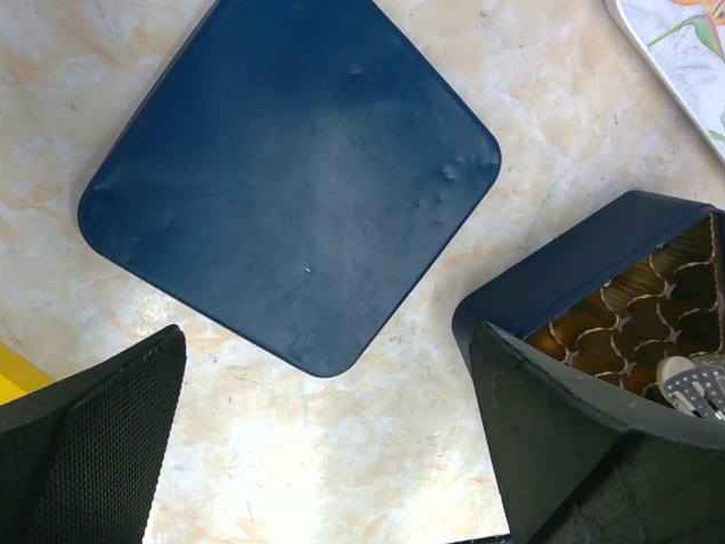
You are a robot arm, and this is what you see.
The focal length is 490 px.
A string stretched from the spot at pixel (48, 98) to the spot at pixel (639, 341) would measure 39.7 centimeters.
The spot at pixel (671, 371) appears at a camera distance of 36.0 centimeters.
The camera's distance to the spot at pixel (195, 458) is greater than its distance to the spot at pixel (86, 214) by 7.8 centimeters.
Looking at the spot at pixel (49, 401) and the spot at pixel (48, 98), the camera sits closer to the spot at pixel (49, 401).
